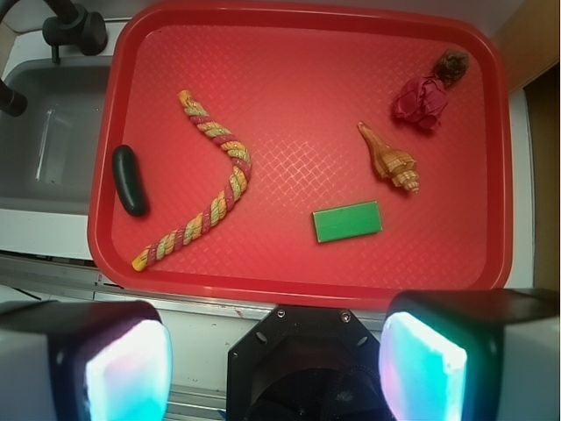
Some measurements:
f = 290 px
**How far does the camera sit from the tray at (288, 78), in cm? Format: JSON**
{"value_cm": 29.4}

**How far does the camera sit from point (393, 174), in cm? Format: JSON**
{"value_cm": 26.3}

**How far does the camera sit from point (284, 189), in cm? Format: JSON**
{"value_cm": 28.3}

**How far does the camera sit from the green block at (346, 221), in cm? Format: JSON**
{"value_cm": 26.8}

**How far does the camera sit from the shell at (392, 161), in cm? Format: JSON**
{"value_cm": 26.0}

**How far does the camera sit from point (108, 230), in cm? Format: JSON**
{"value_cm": 27.9}

